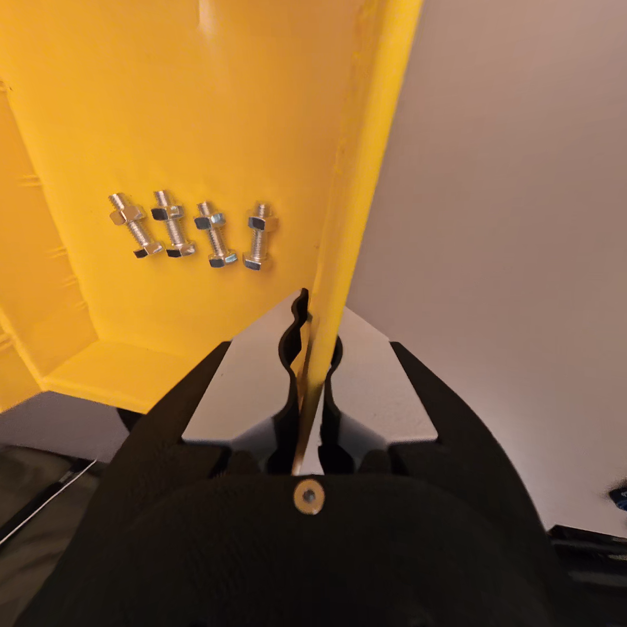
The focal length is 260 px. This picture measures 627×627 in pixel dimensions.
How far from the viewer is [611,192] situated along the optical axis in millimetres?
127

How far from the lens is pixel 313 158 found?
137 mm

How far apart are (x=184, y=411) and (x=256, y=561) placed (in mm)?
41

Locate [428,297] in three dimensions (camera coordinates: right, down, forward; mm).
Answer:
(75, -11, 170)

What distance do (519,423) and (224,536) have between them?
0.259 meters

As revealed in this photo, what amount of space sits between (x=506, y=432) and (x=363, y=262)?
20.0 cm

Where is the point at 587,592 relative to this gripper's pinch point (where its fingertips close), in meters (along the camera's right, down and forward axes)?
(0.859, 0.886, 0.669)

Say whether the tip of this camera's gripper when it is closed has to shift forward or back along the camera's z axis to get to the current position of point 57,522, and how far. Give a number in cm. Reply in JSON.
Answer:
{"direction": "forward", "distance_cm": 17.7}

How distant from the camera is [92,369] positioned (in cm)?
20.8

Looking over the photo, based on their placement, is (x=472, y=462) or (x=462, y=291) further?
(x=462, y=291)

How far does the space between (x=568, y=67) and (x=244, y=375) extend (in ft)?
0.575

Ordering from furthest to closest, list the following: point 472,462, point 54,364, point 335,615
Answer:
point 54,364, point 472,462, point 335,615

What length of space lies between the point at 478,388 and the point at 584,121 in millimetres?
168

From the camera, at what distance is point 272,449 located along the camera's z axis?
0.242 ft

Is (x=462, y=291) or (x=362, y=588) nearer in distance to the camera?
(x=362, y=588)

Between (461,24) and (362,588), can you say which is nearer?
(362,588)

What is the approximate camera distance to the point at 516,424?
21.8 centimetres

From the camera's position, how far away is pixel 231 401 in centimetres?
7.3

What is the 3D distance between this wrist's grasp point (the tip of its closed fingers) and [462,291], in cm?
9.6

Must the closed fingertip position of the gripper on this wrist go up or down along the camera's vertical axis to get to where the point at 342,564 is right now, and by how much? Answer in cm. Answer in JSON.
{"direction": "down", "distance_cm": 5.3}

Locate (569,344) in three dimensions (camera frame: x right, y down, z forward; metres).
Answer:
(0.168, 0.020, 0.173)

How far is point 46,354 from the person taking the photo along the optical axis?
0.194m

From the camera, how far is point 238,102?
0.130m

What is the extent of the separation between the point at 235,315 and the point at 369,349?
13.2cm

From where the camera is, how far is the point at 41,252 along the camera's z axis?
0.177 metres

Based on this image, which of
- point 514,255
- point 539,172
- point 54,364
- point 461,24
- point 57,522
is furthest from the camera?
point 57,522

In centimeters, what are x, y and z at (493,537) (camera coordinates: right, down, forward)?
(3.1, 3.8, 4.5)
